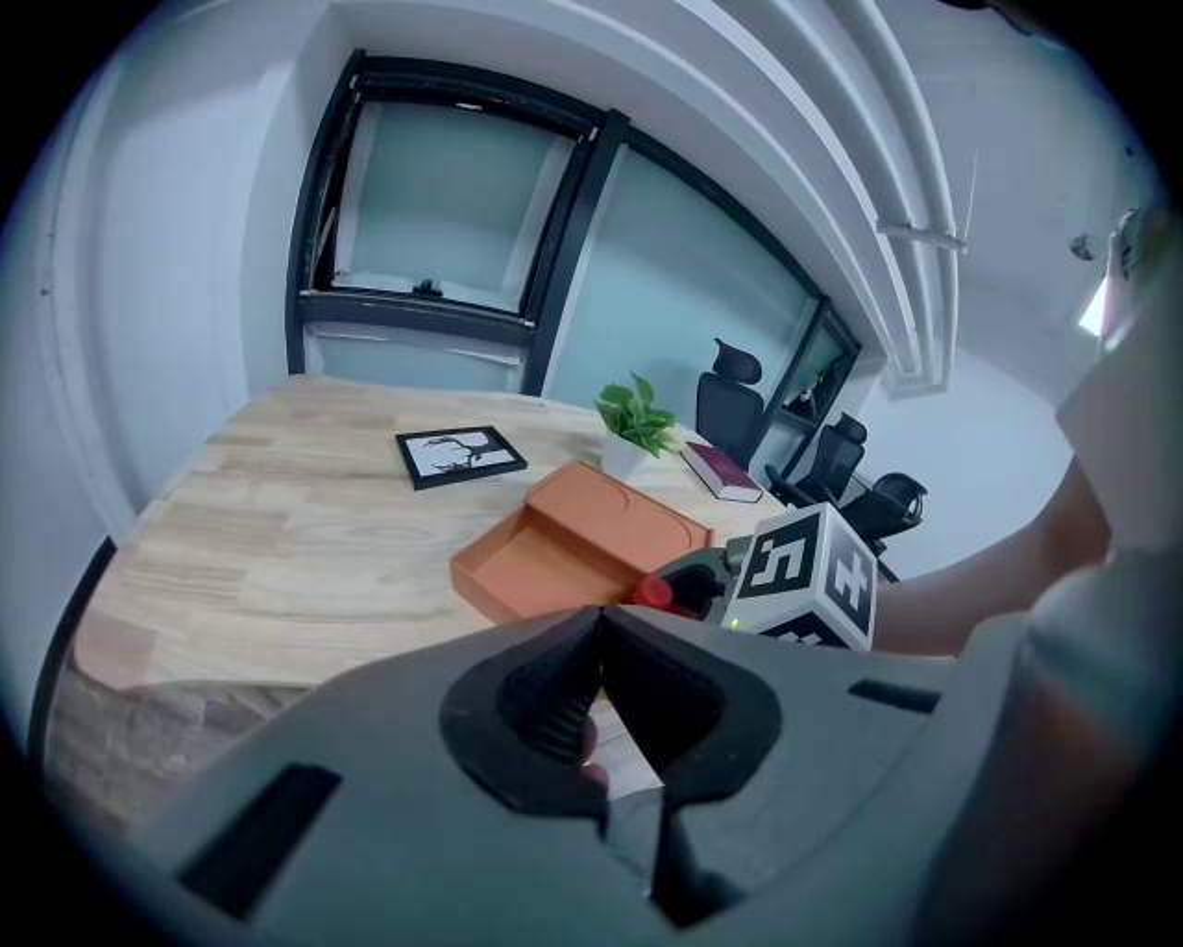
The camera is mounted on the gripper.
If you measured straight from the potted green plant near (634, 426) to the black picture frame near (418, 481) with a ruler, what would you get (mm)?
About 395 millimeters
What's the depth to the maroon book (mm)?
About 676 millimeters
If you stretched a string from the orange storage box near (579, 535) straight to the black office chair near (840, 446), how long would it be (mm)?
About 2455 millimeters
